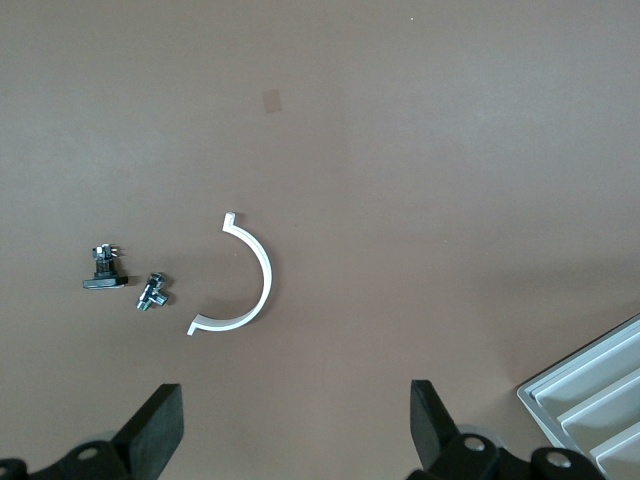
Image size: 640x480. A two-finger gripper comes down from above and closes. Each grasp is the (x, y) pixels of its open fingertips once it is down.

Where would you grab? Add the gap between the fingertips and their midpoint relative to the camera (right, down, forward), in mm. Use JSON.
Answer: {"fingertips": [[94, 240], [118, 292]], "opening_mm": 85, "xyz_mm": [-327, 34, 581]}

